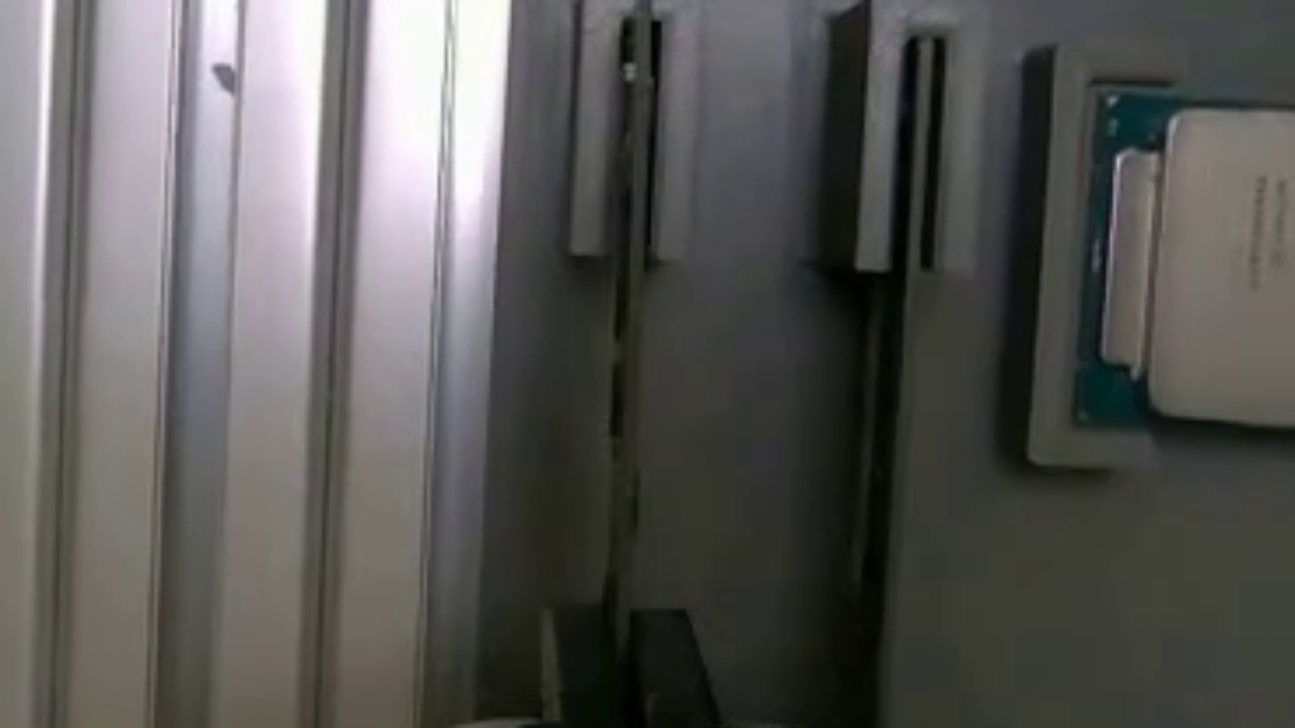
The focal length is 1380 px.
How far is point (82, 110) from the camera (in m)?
0.20
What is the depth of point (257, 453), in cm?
20.6
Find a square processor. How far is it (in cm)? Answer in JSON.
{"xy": [1275, 253], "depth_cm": 18.3}
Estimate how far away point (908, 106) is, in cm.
17.4
